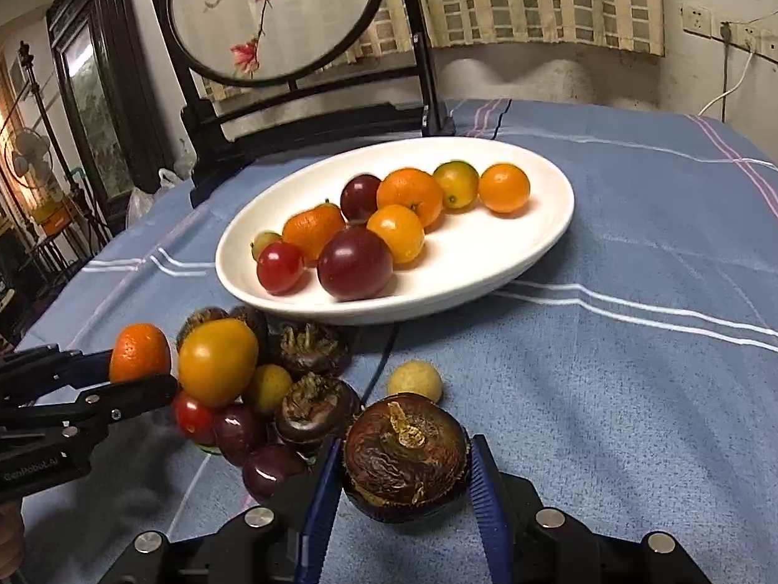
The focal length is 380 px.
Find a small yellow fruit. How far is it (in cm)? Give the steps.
Position in the image: (414, 381)
Edge pixels: (389, 375), (443, 383)
Span in the image = √((443 − 389)² + (383 − 375)²) = 55 px
True span ≈ 2.3 cm
Depth = focal length × true span / span in the image = 380 × 2.3 / 55 = 15.9 cm
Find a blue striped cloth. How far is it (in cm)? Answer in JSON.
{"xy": [684, 361], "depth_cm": 15.5}
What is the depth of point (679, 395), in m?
0.143
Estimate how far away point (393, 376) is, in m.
0.162
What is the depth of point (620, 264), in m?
0.212
